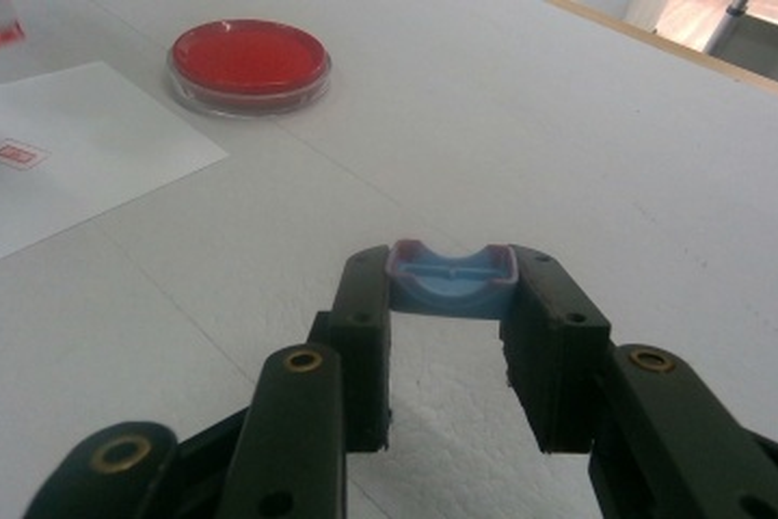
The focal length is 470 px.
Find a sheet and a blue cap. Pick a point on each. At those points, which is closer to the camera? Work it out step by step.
Sheet: pixel (68, 152), depth ≈ 19.0 cm
Blue cap: pixel (450, 280), depth ≈ 8.3 cm
Depths: 8.3 < 19.0
Closer: blue cap
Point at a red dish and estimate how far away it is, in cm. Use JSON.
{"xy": [249, 55], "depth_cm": 24.0}
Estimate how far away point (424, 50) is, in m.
0.30
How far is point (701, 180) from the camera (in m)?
0.24
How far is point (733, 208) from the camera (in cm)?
23.0
